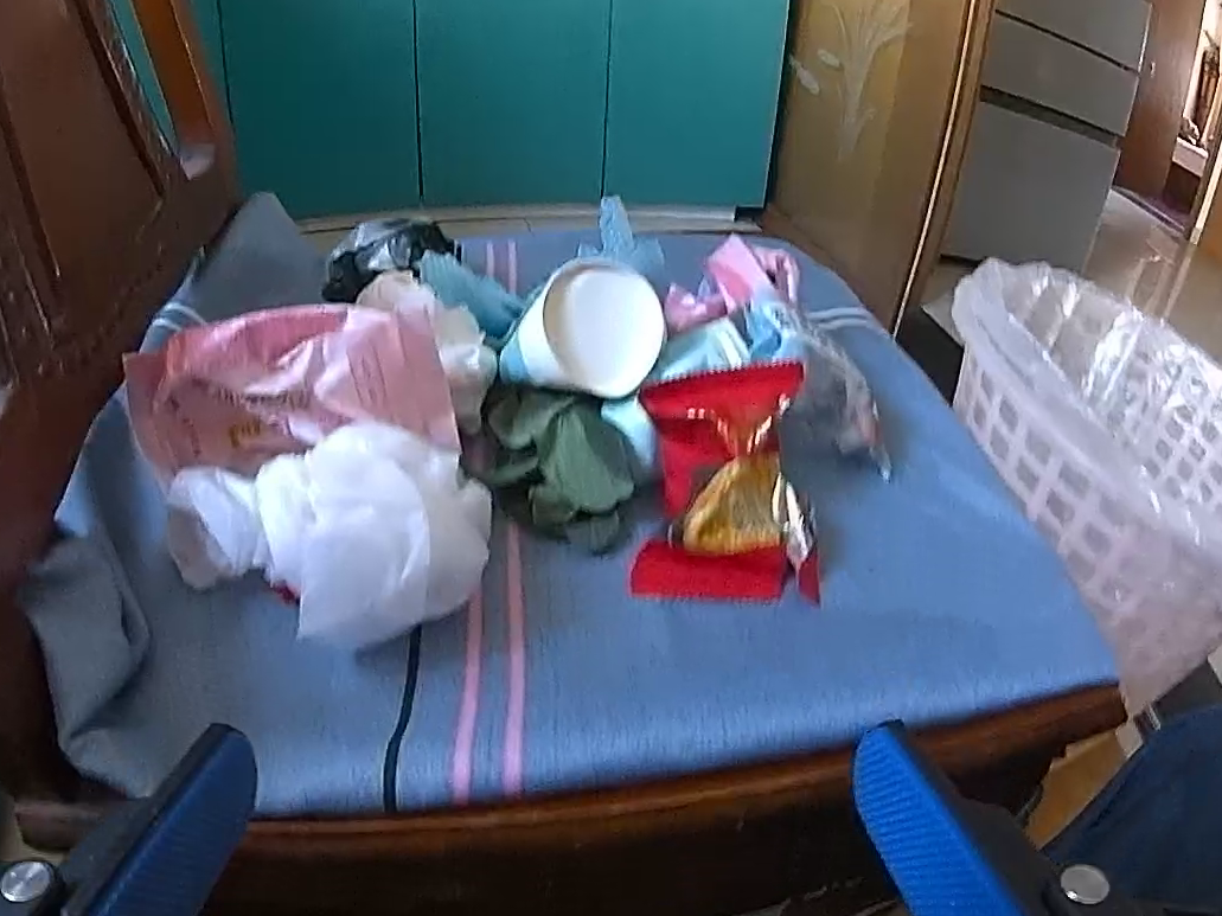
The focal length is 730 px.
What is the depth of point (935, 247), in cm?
125.5
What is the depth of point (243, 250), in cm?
39.4
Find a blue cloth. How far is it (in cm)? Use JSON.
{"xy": [947, 615], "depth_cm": 24.0}
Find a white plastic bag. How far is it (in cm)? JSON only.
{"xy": [368, 525], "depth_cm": 20.5}
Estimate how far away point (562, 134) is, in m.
1.475
